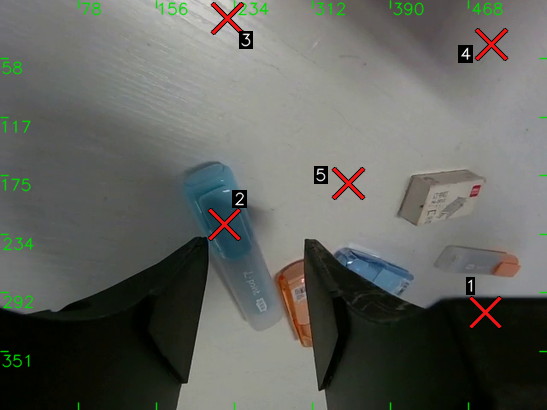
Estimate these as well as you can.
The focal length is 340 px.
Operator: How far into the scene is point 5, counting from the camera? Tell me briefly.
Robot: The scene depth at point 5 is 19.5 cm.
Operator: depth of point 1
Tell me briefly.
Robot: Judging by eye, point 1 is 3.3 cm from the camera.
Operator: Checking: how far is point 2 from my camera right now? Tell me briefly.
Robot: The scene depth at point 2 is 15.3 cm.
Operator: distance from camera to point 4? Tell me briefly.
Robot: The camera sees point 4 at a depth of 18.7 cm.
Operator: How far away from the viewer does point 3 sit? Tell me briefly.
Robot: In camera coordinates, point 3 has a depth of 12.5 cm.
